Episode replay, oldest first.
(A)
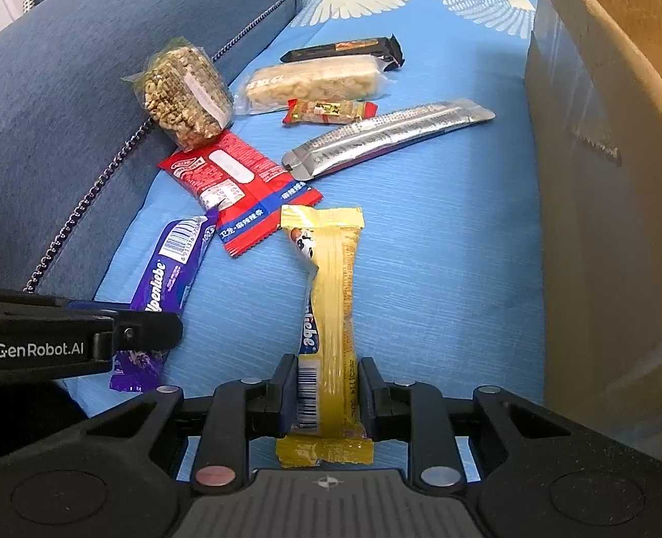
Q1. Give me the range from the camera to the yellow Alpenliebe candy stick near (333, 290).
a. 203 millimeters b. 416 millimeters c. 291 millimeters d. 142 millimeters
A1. d

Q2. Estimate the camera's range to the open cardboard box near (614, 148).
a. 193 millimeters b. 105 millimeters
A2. b

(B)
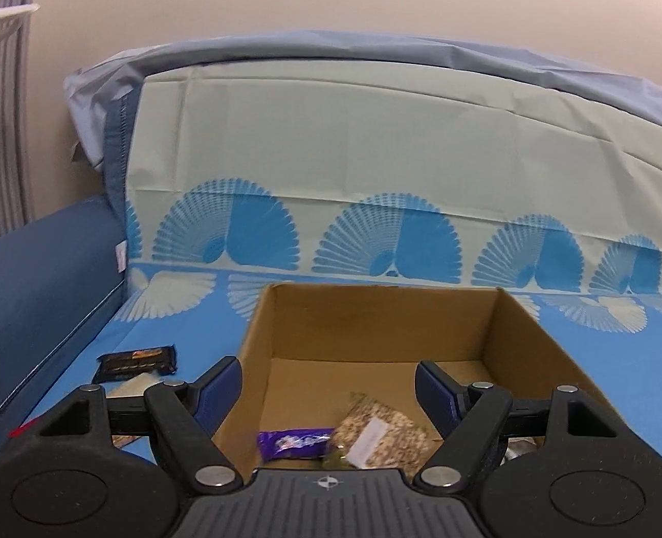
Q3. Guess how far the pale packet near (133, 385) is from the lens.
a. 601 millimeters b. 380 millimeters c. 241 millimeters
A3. b

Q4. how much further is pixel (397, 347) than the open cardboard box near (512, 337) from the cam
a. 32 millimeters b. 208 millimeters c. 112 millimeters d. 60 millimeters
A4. d

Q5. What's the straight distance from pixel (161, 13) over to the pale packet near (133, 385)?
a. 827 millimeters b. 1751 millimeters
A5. a

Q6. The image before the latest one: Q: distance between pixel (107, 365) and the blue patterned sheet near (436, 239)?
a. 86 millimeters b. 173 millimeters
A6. b

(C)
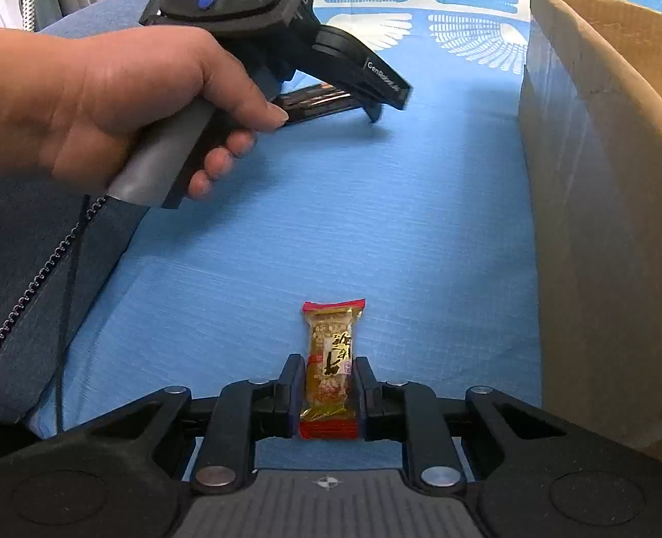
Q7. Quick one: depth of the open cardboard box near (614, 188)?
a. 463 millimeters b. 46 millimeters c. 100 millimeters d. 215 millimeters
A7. c

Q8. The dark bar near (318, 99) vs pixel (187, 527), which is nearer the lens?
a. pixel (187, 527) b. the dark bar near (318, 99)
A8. a

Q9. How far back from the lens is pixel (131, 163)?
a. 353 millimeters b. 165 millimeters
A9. b

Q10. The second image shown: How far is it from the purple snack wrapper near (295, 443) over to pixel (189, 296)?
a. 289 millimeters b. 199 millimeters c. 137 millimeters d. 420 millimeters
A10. d

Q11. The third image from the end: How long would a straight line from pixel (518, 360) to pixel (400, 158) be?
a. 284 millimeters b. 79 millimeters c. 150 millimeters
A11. c

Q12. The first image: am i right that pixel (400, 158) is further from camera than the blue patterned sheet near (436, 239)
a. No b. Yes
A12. b

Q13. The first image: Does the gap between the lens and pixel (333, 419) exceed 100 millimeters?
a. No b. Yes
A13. b

